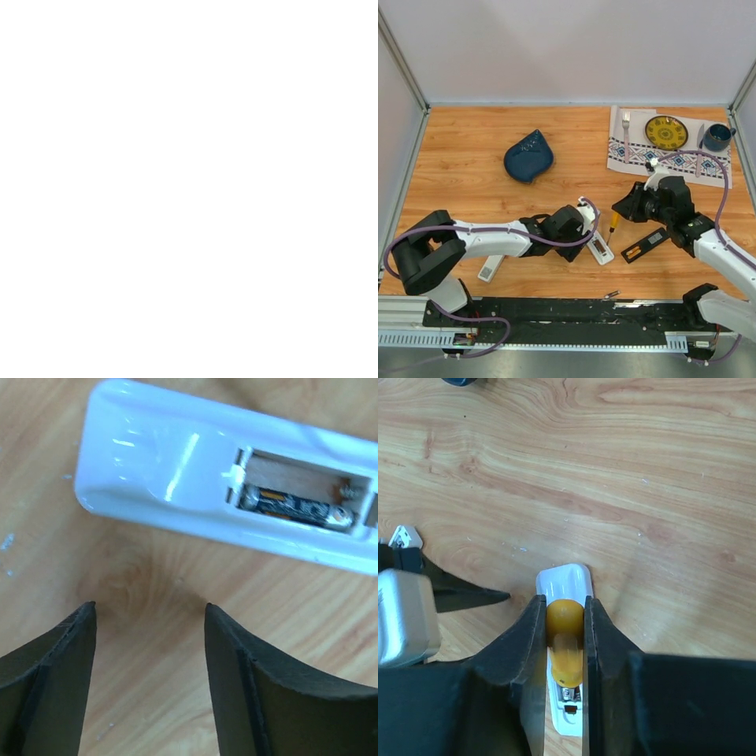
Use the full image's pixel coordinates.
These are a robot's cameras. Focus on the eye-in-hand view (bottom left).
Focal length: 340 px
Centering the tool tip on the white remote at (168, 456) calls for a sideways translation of 7mm right.
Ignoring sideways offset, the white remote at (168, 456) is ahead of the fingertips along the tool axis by 28mm.
